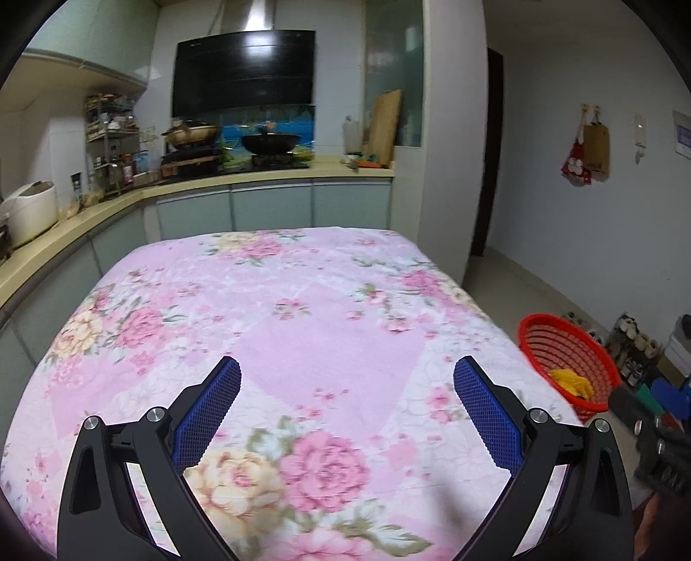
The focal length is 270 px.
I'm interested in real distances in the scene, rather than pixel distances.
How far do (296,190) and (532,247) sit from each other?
1910mm

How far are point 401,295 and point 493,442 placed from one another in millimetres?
292

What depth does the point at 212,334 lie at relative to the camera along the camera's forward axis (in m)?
0.28

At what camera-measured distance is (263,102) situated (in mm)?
1194

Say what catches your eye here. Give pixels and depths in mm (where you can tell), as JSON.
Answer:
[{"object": "kitchen counter", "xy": [268, 173], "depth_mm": 1027}, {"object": "rice cooker", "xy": [30, 212]}, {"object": "floral tablecloth", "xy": [302, 319], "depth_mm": 313}, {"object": "red basket", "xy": [566, 358], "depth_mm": 333}]

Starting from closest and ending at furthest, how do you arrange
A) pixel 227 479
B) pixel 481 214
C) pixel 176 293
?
pixel 227 479
pixel 176 293
pixel 481 214

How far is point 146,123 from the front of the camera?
3.459ft

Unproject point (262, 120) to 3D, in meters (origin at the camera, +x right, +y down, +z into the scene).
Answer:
(-0.502, -1.006, 1.330)

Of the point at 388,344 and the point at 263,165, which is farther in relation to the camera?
the point at 263,165

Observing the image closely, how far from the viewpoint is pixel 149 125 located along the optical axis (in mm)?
1070

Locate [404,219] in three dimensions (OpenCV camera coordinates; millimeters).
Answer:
(263, -300, 1141)

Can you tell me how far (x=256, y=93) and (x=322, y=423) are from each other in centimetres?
160.8

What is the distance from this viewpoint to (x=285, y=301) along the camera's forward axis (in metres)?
0.34

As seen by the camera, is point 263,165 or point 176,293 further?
point 263,165

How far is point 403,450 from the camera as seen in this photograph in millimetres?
169

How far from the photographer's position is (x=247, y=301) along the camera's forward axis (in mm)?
338

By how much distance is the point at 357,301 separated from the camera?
1.137 feet

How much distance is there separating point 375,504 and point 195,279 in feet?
1.27
